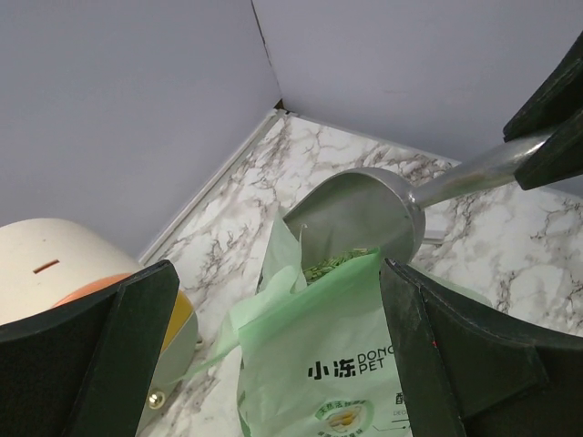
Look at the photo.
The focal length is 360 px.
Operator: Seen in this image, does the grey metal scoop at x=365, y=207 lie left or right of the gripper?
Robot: right
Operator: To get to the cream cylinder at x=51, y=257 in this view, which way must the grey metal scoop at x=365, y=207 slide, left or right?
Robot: left
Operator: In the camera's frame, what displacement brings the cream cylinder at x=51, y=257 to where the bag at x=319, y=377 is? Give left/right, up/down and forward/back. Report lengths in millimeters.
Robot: right: 259 millimetres, down: 72 millimetres, back: 108 millimetres
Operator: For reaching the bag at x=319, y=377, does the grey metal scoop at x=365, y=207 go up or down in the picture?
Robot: down
